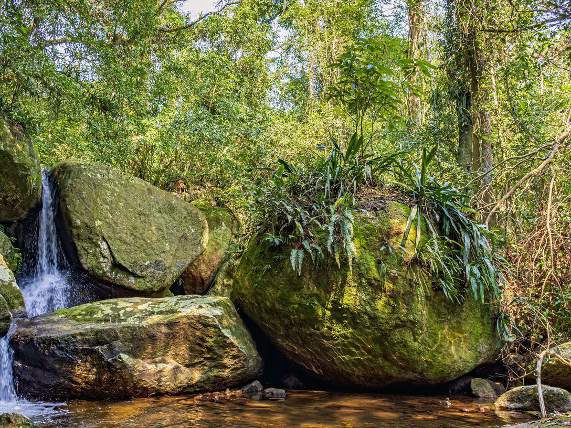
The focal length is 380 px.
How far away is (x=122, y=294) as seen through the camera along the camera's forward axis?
645 cm

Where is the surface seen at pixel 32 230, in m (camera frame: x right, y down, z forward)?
(-4.29, 0.28, 6.31)

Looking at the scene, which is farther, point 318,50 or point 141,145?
point 318,50

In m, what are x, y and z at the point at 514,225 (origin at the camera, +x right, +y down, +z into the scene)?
(3.11, 0.16, 5.29)

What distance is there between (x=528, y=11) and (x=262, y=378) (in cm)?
608

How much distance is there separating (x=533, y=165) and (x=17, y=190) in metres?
7.59

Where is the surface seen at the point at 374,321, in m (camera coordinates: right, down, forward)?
(0.98, 1.18, 4.19)

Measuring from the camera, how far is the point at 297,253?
14.0 ft

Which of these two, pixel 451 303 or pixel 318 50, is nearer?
pixel 451 303

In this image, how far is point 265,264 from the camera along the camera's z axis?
4.77m

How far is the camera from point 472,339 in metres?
4.38

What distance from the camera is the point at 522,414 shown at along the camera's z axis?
11.5 feet

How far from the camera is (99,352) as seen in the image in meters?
3.89

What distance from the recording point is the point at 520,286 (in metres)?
4.74

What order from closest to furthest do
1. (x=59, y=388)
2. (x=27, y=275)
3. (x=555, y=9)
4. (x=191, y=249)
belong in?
(x=59, y=388) → (x=555, y=9) → (x=27, y=275) → (x=191, y=249)

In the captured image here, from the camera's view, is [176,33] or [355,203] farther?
[176,33]

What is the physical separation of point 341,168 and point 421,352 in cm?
237

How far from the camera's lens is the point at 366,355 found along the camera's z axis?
4.25m

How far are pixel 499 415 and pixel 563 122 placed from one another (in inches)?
135

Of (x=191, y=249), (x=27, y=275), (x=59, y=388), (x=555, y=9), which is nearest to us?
(x=59, y=388)

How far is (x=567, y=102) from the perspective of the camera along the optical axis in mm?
6138

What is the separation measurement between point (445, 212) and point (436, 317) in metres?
1.24

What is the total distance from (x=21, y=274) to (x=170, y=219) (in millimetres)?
2583
